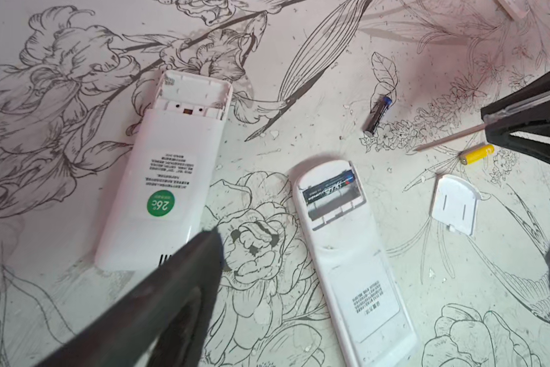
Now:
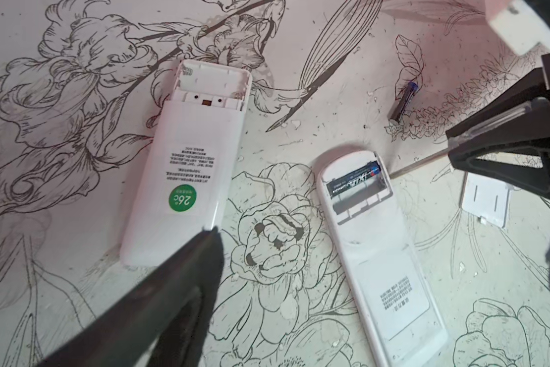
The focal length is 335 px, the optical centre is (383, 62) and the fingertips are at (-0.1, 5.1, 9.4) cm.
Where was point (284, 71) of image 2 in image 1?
[264, 83]
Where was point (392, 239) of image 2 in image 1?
[365, 244]
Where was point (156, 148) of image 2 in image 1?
[136, 154]
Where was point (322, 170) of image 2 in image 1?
[299, 178]
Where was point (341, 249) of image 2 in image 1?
[315, 254]
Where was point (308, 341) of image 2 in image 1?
[280, 346]
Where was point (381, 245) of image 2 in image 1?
[354, 250]
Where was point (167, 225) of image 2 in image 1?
[144, 231]
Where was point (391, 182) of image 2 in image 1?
[364, 190]
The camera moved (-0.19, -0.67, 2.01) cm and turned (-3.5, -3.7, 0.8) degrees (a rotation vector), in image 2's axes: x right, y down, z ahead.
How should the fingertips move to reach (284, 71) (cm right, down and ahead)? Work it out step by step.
Same point in image 1: (264, 83)
Lens distortion: small
With the camera's turn undone = (264, 83) rotated by (3.5, 3.7, -0.8) degrees = (288, 64)
Parallax in y = 64 − 71 = -7 px, too small to triangulate
Depth ≈ 29.0 cm
Right of the camera = (x − centre x) × depth / focal length = (284 − 383) × 29.0 / 335 = -8.6 cm
Down from the camera = (y − centre y) × depth / focal length = (71 − 62) × 29.0 / 335 = 0.8 cm
Offset = (right, down, depth) − fingertips = (-8.6, 0.8, 29.0) − (-0.1, 5.1, 9.4) = (-8.5, -4.3, 19.6) cm
Between the fingers? no
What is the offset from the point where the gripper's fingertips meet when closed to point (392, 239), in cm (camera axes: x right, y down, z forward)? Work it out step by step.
Same point in image 1: (365, 244)
Lens distortion: small
With the camera's turn undone = (365, 244) rotated by (3.5, 3.7, -0.8) degrees = (389, 218)
Parallax in y = 218 − 239 = -21 px
Pixels from centre = 218 − 62 = 156 px
Depth = (focal length × move down − pixels from centre × move ahead) / parallax = (335 × (-0.67) − 156 × 2.01) / (-21) = (-224.45 − 313.56) / (-21) = -538.01 / (-21) = 25.6 cm
Right of the camera ≈ 0.7 cm
Down from the camera ≈ 12.6 cm
Offset = (right, down, depth) − fingertips = (0.7, 12.6, 25.6) − (-0.1, 5.1, 9.4) = (0.8, 7.5, 16.2) cm
Between the fingers? no
